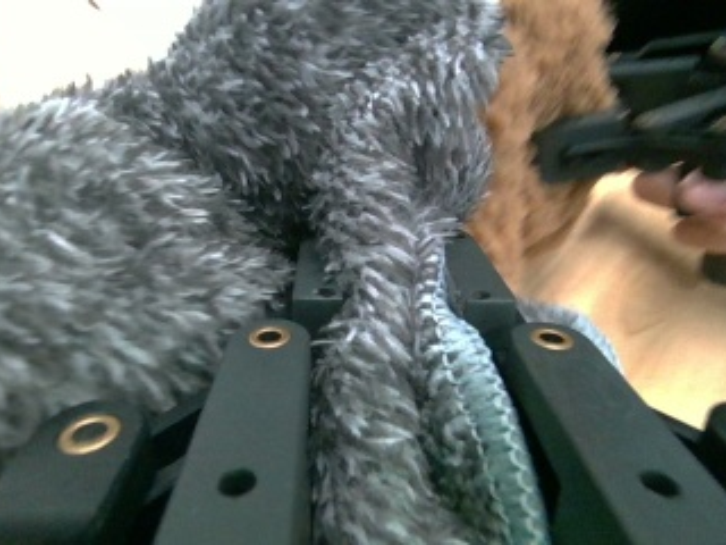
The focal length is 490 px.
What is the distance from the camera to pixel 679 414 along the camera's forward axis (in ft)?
0.720

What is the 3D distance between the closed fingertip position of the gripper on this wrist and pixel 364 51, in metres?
0.045

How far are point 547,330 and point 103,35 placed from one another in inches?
14.78

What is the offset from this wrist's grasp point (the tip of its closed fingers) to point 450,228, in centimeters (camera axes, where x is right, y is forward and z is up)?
(1.7, 0.1, 0.5)

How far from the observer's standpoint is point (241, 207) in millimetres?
110

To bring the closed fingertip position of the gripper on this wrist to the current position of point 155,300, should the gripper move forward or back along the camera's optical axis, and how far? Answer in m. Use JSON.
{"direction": "back", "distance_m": 0.021}

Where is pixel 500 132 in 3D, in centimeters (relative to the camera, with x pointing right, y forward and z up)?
(4.6, 16.8, 4.7)

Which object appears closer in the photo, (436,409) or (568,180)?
(436,409)

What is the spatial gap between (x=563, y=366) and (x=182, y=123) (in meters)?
0.093

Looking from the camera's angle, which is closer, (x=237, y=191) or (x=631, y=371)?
(x=237, y=191)

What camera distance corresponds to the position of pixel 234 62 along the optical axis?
0.359ft

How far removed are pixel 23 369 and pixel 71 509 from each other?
3.6cm

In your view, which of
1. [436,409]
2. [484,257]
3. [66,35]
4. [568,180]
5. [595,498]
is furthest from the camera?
[66,35]

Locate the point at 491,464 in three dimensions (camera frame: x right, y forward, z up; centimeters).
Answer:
(1.6, 6.3, -2.5)

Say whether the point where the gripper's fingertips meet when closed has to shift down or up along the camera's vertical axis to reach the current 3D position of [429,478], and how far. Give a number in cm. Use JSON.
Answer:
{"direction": "down", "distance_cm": 3.3}

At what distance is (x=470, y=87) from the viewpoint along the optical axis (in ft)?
0.362

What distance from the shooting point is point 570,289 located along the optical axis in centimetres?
25.8

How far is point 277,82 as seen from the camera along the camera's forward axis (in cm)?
10.7

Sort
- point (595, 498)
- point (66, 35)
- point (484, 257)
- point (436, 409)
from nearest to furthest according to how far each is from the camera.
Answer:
point (595, 498)
point (436, 409)
point (484, 257)
point (66, 35)

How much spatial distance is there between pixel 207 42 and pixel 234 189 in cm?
3.5

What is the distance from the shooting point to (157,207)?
95 millimetres

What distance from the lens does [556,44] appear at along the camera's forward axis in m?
0.169

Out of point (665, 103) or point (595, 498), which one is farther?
point (665, 103)

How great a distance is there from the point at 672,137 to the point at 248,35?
152 millimetres

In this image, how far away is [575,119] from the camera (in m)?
0.182

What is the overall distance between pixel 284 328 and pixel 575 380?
0.044 m

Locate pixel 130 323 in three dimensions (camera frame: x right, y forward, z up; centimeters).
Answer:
(-4.0, 8.3, -0.9)
